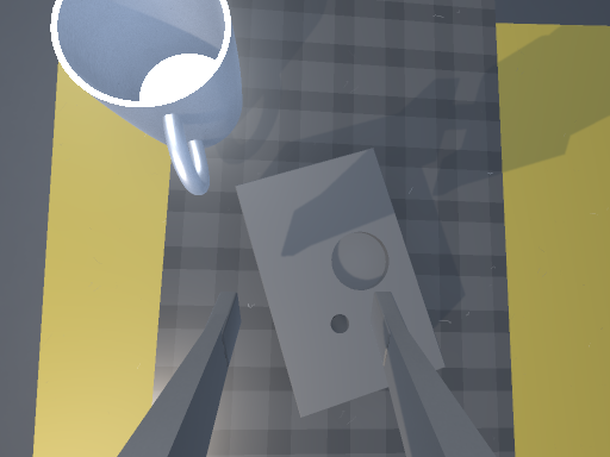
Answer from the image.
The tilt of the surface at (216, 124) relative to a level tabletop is 85 degrees.
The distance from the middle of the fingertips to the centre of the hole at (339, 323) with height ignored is 27 millimetres.
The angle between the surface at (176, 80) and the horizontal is 0 degrees.
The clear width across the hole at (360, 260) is 35 millimetres.
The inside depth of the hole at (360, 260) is 6 millimetres.
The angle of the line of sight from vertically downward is 7 degrees.
